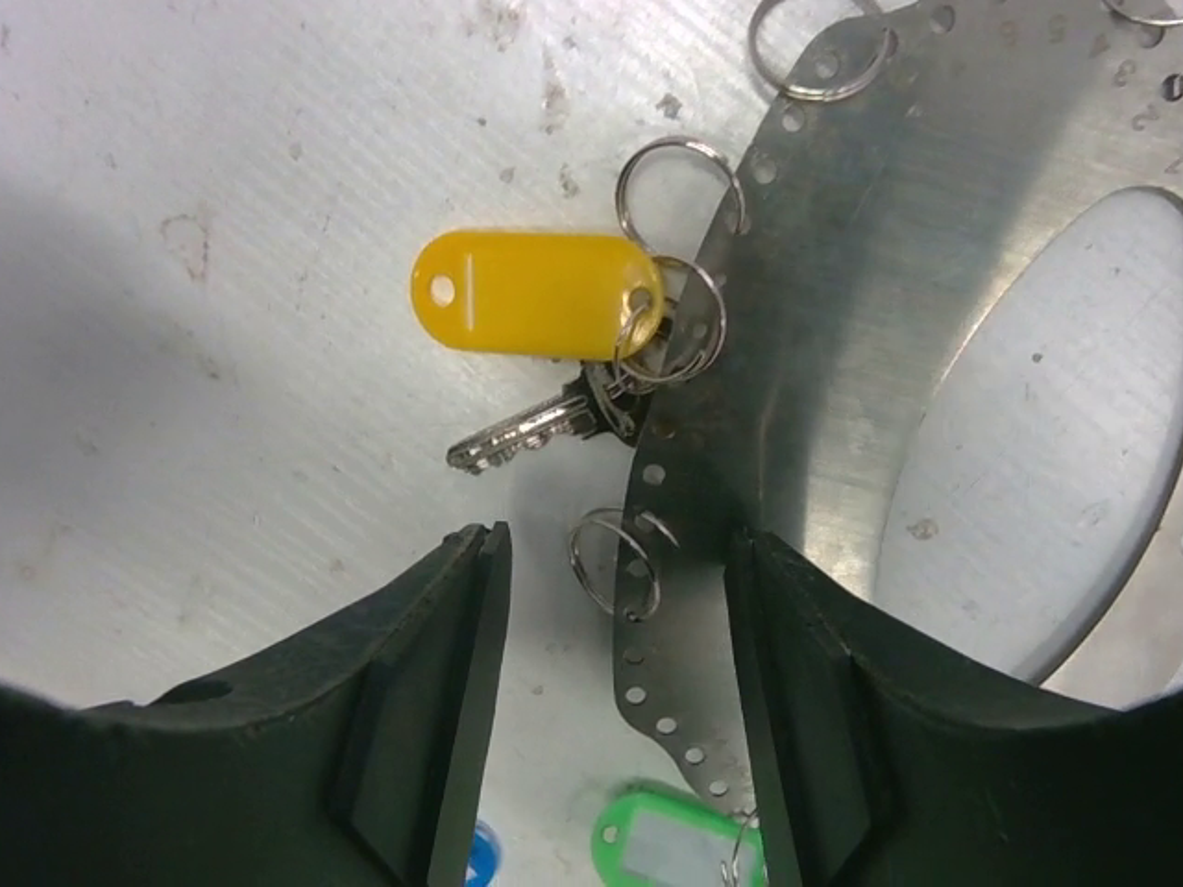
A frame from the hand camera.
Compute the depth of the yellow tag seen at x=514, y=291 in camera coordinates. 14.6cm.
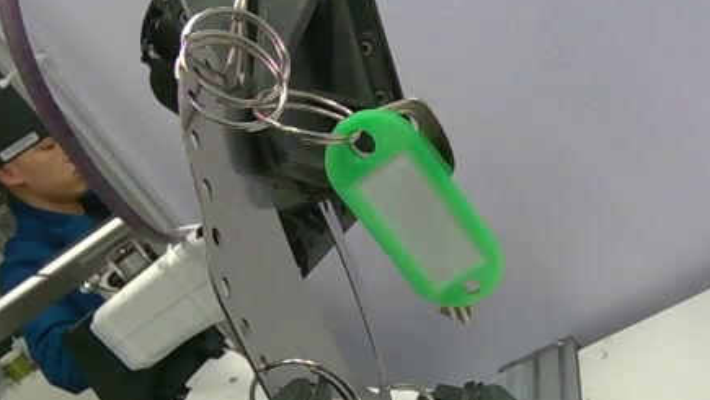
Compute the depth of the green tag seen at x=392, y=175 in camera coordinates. 14.6cm.
